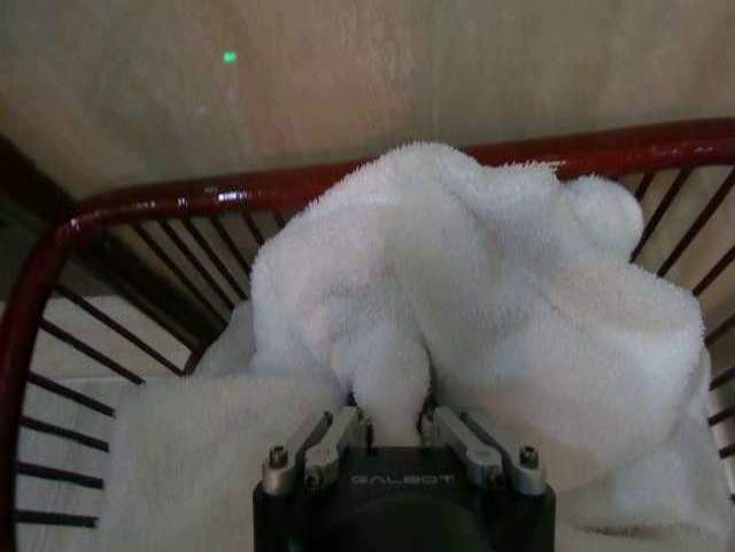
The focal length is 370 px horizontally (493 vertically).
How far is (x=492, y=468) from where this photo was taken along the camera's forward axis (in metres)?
0.124
